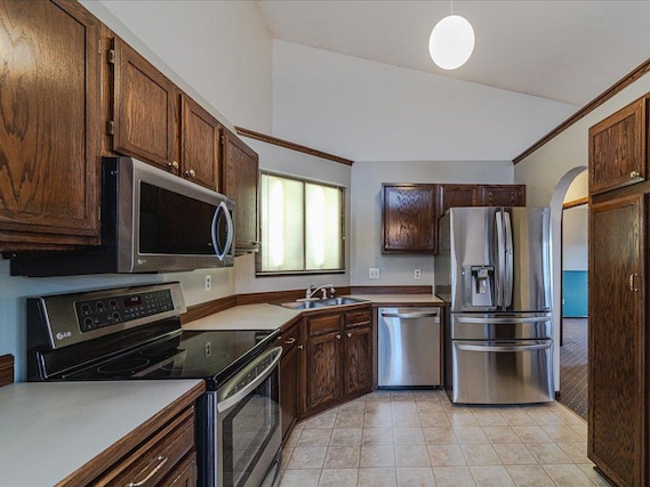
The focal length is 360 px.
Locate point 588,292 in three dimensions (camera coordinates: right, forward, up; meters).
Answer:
(1.65, 2.22, -0.31)

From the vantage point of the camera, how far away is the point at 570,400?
10.8 ft

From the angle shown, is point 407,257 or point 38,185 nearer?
point 38,185

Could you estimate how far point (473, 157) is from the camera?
4.23 meters

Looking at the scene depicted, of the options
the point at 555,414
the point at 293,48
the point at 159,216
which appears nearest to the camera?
the point at 159,216

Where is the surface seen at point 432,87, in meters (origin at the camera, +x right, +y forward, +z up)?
(1.26, 4.21, 1.83)

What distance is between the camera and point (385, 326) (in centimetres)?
350

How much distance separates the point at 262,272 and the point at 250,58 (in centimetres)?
208

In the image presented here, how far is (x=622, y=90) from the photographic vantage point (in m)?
2.39

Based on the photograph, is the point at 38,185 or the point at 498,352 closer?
the point at 38,185

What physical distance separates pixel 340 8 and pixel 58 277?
10.6 ft

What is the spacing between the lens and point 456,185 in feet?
12.8

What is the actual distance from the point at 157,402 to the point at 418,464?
6.22 feet

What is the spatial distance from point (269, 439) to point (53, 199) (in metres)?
1.58

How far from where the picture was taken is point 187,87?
8.15 feet

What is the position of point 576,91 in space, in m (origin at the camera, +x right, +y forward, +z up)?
(2.54, 3.60, 1.54)

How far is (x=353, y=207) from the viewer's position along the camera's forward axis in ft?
13.8

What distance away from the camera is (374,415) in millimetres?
3023

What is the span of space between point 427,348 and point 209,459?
260cm

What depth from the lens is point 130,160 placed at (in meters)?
1.28

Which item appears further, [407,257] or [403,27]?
[407,257]

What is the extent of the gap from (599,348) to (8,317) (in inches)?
113

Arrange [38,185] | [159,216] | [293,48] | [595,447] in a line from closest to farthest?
[38,185]
[159,216]
[595,447]
[293,48]
